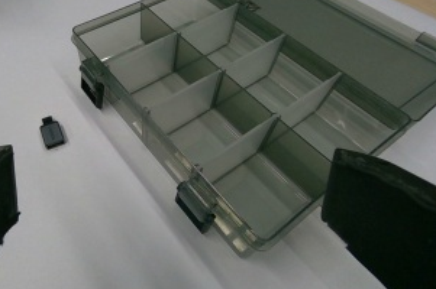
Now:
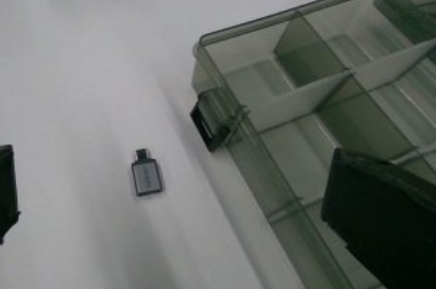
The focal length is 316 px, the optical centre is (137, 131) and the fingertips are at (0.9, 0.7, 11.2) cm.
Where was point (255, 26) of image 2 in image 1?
[114, 18]
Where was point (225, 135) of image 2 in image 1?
[101, 89]
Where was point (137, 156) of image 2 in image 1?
[43, 122]
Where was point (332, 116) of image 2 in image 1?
[187, 72]
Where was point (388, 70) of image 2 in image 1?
[214, 32]
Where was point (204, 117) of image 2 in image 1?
[87, 83]
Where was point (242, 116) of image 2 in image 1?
[105, 71]
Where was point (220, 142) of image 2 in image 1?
[102, 97]
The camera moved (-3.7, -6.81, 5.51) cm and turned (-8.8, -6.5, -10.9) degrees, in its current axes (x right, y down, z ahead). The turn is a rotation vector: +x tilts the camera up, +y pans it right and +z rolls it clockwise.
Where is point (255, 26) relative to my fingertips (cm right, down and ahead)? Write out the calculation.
Same point in image 1: (114, 18)
Lens distortion: small
Without the rotation = (114, 18) rotated by (8.8, 6.5, 10.9) degrees = (178, -40)
Disparity in x = 178 - 255 = -77 px
Pixels from centre = 178 - 137 = 41 px
Depth = (focal length * move right - pixels from centre * move ahead) / disparity = (316 * (-3.7) - 41 * 5.51) / (-77) = (-1169.2 - 225.91) / (-77) = -1395.11 / (-77) = 18.1 cm
Right of the camera = (x - centre x) * depth / focal length = (255 - 137) * 18.1 / 316 = 6.8 cm
Down from the camera = (y - centre y) * depth / focal length = (26 - 131) * 18.1 / 316 = -6.0 cm
From the fingertips = (right, down, depth) - fingertips = (6.8, -6.0, 18.1) - (0.9, 0.7, 11.2) = (5.9, -6.7, 6.9) cm
Is that point where the fingertips would close? no
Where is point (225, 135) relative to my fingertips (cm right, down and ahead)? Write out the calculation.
Same point in image 1: (101, 89)
Lens distortion: small
Without the rotation = (101, 89) rotated by (8.8, 6.5, 10.9) degrees = (150, 36)
Disparity in y = 36 - 135 = -99 px
Pixels from centre = 36 - 131 = -95 px
Depth = (focal length * move down - pixels from centre * move ahead) / disparity = (316 * (-6.81) - (-95) * 5.51) / (-99) = (-2151.96 - (-523.45)) / (-99) = -1628.51 / (-99) = 16.4 cm
Right of the camera = (x - centre x) * depth / focal length = (225 - 137) * 16.4 / 316 = 4.6 cm
Down from the camera = (y - centre y) * depth / focal length = (135 - 131) * 16.4 / 316 = 0.2 cm
From the fingertips = (right, down, depth) - fingertips = (4.6, 0.2, 16.4) - (0.9, 0.7, 11.2) = (3.7, -0.5, 5.2) cm
Is that point where the fingertips would close? no
